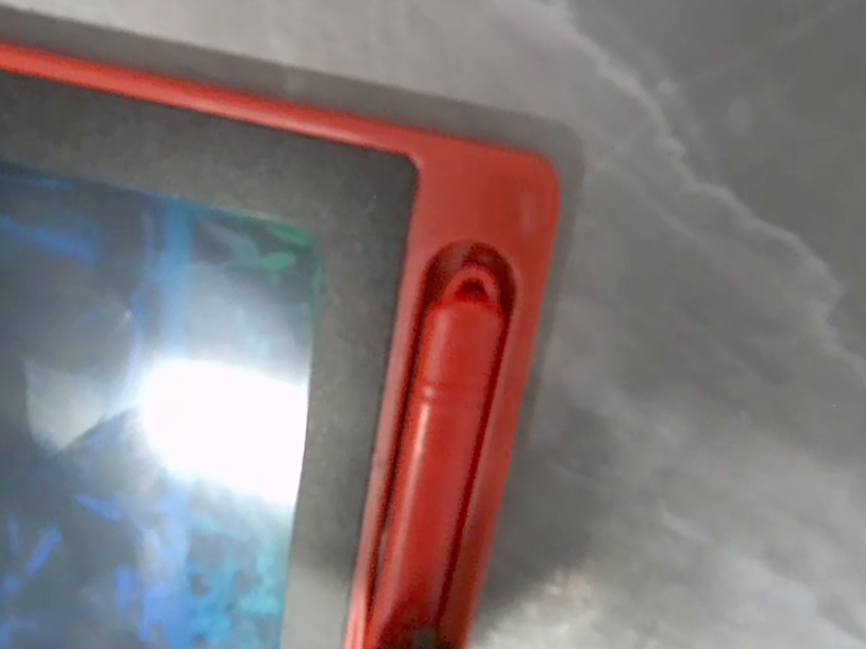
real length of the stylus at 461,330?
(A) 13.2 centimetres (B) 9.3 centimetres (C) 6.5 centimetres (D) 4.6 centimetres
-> (D)
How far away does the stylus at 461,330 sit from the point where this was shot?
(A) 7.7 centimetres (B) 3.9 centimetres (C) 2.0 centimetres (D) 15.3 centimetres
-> (A)
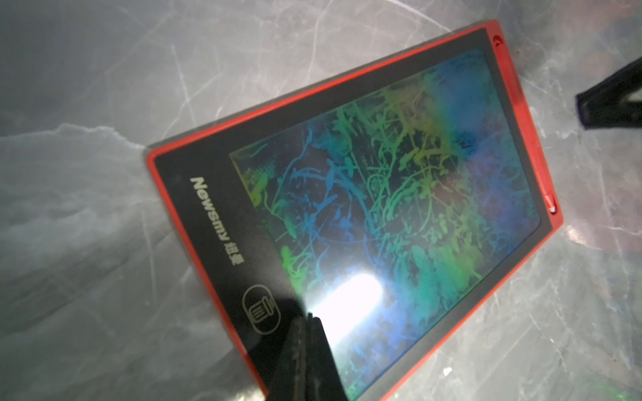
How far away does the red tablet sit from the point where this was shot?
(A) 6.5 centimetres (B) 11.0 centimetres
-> (B)
